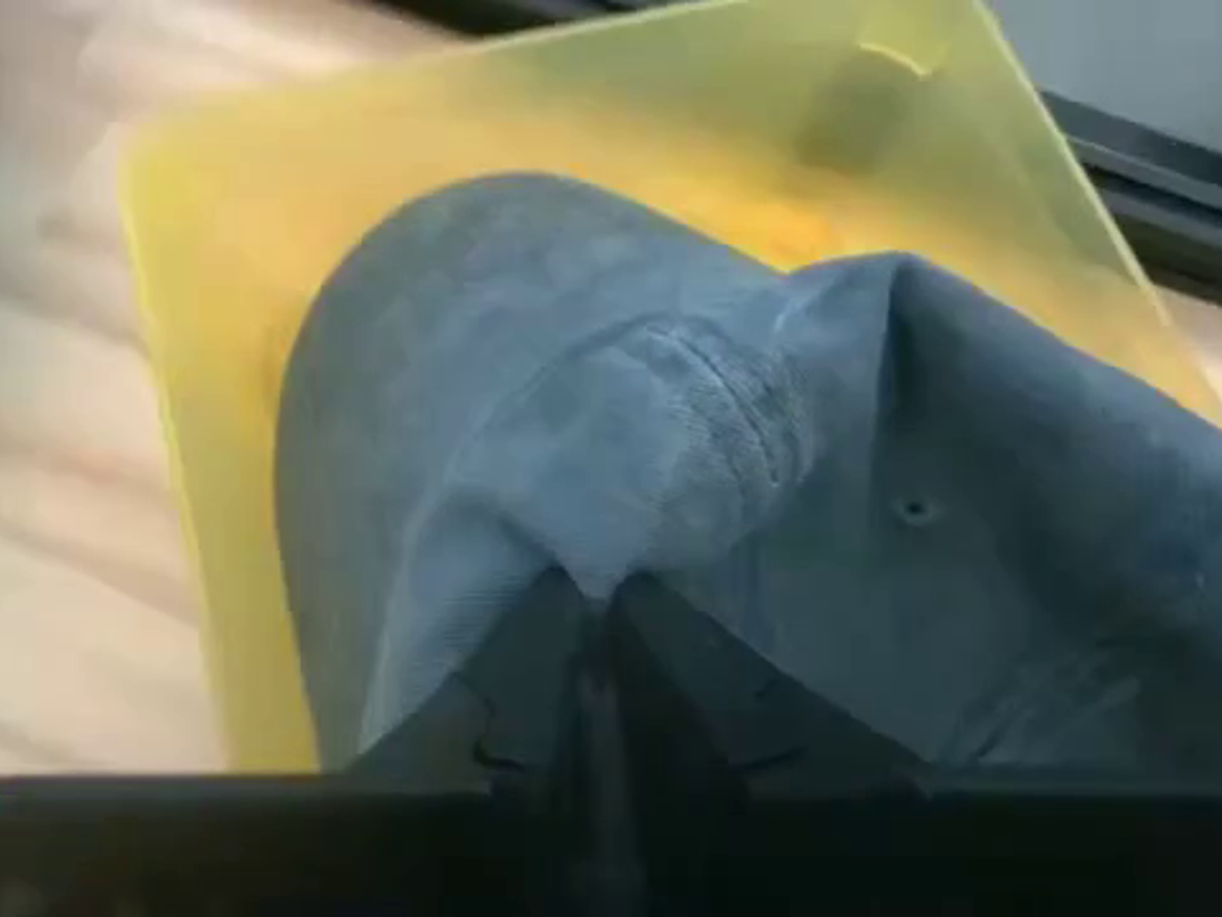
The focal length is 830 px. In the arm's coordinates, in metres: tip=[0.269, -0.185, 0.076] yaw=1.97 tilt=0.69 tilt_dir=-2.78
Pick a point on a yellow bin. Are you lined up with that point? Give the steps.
Yellow bin: at (754, 87)
Spot straight below the gripper: (553, 667)
Offset right in the picture ≈ 0.050 m
Offset up in the picture ≈ 0.135 m
Picture right, in the arm's axes = (cos(yaw), sin(yaw)) = (cos(1.97), sin(1.97)) = (-0.389, 0.921)
Picture up, in the arm's axes = (-sin(yaw), cos(yaw)) = (-0.921, -0.389)
Move = offset right × picture right + offset up × picture up = 0.050 × (-0.389, 0.921) + 0.135 × (-0.921, -0.389) = (-0.144, -0.006) m
New position = tip + move = (0.269, -0.185) + (-0.144, -0.006) = (0.125, -0.191) m
Distance to move = √((-0.144)² + (-0.006)²) = 0.144 m
Lined up (within 0.02 m)? 0.144 ≥ 0.02, so no
